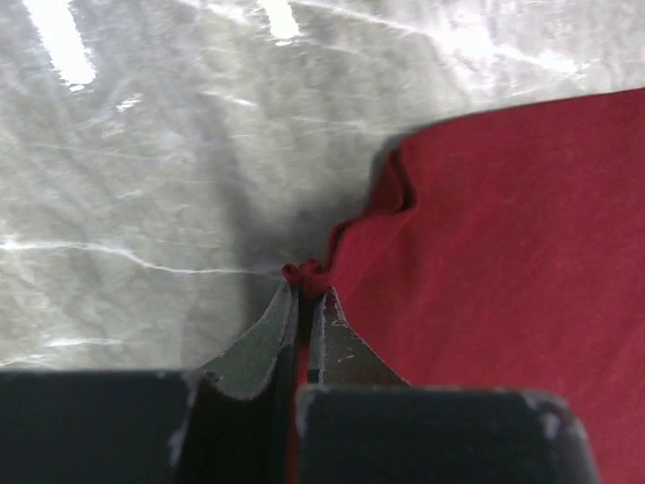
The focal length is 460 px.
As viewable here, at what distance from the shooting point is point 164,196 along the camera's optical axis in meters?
0.167

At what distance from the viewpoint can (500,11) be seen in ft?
0.540

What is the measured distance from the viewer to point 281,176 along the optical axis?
0.174m

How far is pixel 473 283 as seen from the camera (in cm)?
22.1

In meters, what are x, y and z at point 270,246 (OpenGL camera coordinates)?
(-0.021, -0.002, -0.187)

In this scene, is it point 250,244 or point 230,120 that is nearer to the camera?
point 230,120

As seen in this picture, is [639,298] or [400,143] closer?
[400,143]

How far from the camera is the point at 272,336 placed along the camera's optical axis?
0.320 ft

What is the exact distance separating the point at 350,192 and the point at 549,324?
14.7 centimetres

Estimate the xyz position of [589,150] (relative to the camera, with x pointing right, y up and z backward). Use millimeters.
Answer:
(122, 42, -203)

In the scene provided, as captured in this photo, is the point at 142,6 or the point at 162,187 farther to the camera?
the point at 162,187

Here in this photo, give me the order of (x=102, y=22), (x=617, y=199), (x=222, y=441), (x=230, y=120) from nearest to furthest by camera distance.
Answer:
(x=222, y=441) → (x=102, y=22) → (x=230, y=120) → (x=617, y=199)

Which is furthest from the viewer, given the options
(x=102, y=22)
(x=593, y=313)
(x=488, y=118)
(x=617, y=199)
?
(x=593, y=313)

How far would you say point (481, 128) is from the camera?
7.26 inches

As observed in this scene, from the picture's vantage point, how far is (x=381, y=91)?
0.551 feet

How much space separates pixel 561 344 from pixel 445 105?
0.550 feet

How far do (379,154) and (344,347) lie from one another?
0.348ft

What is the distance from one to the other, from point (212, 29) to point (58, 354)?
141mm

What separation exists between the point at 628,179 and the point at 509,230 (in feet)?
0.216

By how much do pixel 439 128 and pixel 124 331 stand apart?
6.01 inches

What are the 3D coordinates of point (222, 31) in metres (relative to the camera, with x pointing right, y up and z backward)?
(-0.032, 0.068, -0.146)

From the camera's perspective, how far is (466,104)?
0.586ft

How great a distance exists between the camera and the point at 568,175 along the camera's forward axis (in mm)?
207
